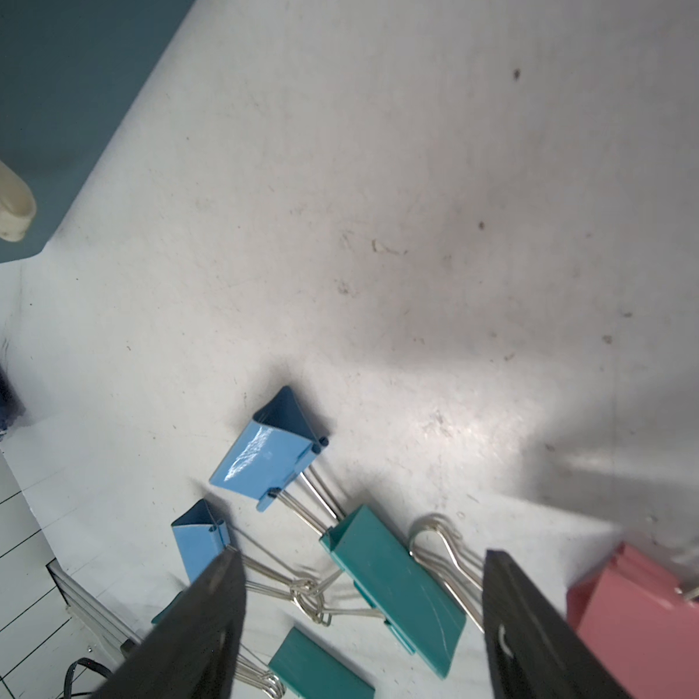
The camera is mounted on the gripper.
If the gripper traveled in a straight line from the camera to each object, which trip would be shorter, the teal clip at pixel (x=394, y=580) or the pink clip at pixel (x=664, y=618)?
the pink clip
If you counted objects on each side of the photo's vertical midline, which side's count, right or left, would leave out the pink clip at pixel (x=664, y=618)?
left
If you tore the picture into two strips with a vertical tear separating the teal clip at pixel (x=394, y=580) from the pink clip at pixel (x=664, y=618), which strip would the pink clip at pixel (x=664, y=618) be on, the left or right strip?
right
